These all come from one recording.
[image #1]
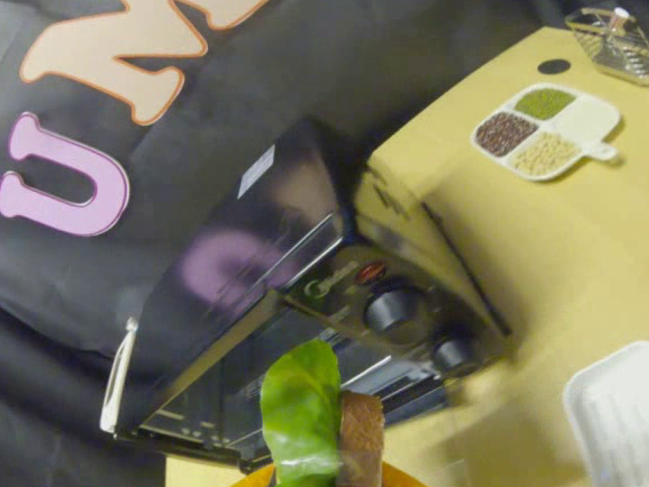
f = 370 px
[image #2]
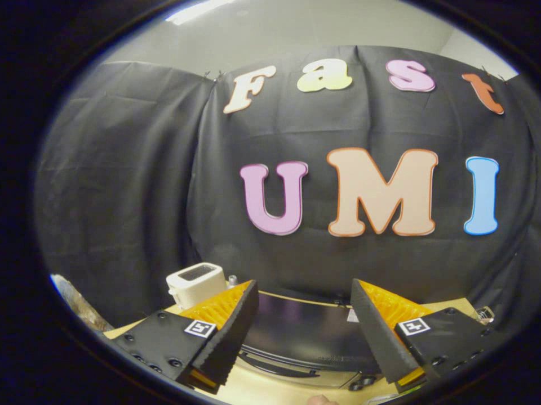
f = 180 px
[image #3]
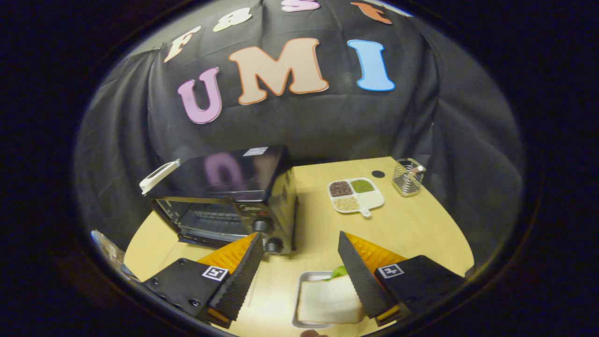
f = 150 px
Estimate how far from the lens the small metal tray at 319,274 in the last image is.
21.9 cm.
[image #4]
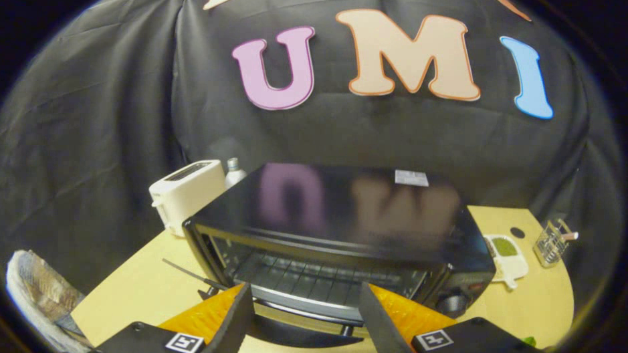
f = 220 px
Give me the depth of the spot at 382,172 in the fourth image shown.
30.8 cm.
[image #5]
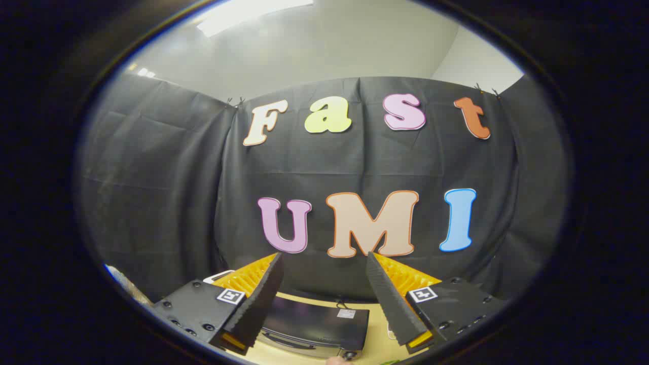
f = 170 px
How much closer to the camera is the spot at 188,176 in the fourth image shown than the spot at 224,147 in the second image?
33.8 cm.
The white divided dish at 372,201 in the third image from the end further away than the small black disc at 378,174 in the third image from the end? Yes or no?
No.
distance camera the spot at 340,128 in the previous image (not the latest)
61.7 cm.
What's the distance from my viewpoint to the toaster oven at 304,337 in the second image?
36.7 cm.
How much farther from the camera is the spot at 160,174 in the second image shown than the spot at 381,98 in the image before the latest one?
19.5 cm.
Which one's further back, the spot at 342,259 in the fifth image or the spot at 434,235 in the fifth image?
The spot at 342,259 in the fifth image.
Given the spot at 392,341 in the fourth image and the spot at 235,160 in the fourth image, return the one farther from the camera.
The spot at 235,160 in the fourth image.
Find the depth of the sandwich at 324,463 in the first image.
9.0 cm.
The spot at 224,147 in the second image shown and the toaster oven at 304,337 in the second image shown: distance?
88.2 cm.
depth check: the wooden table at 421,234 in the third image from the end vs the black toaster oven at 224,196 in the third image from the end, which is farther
The wooden table.
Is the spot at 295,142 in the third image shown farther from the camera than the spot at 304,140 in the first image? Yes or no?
Yes.
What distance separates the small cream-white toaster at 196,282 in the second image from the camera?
49.3 cm.
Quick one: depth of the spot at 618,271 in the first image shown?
22.4 cm.
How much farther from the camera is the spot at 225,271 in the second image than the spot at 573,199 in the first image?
52.9 cm.
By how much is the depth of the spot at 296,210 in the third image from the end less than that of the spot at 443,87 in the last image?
13.7 cm.
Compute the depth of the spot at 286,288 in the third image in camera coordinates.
20.9 cm.
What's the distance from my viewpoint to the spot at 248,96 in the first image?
56.3 cm.
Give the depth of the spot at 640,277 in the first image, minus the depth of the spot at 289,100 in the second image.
-42.3 cm.
